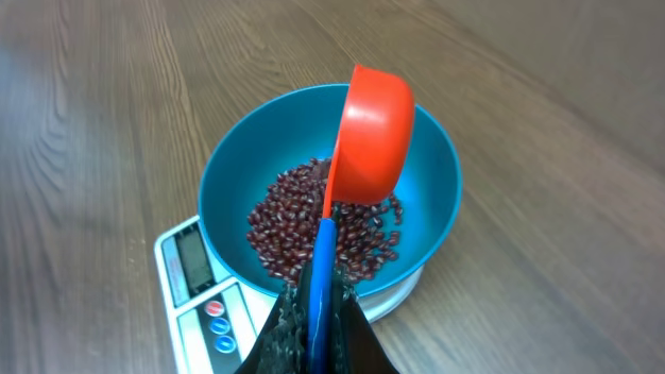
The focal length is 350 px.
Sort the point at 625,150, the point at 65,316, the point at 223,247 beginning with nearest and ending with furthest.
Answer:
the point at 223,247, the point at 65,316, the point at 625,150

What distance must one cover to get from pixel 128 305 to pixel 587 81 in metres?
0.475

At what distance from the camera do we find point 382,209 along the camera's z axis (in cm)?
26.8

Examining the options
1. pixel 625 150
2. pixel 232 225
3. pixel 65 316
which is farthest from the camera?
pixel 625 150

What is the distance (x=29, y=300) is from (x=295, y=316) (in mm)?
359

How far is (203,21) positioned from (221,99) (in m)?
0.209

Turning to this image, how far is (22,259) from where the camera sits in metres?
0.331

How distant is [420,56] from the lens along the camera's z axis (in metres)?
0.439

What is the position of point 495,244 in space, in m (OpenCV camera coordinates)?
(0.135, 0.048, 0.287)

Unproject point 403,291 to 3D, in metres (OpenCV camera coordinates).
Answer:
(0.051, 0.076, 0.251)

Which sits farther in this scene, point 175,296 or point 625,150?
point 625,150

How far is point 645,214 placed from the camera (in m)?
0.288

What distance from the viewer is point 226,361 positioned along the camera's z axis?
0.241 metres

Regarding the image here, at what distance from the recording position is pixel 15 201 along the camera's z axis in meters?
0.376

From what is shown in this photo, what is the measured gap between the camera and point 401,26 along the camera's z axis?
0.484 meters

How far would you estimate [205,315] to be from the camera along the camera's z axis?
26.2 centimetres

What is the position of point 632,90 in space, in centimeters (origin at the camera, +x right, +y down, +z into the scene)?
(26.4, -8.5, 30.3)

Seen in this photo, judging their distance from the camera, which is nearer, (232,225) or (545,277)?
(232,225)

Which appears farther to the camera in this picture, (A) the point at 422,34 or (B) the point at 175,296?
(A) the point at 422,34

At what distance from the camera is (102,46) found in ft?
1.795

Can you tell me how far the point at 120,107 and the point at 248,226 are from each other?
317mm

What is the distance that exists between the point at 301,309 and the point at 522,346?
23.3 centimetres

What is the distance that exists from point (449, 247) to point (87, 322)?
312 mm
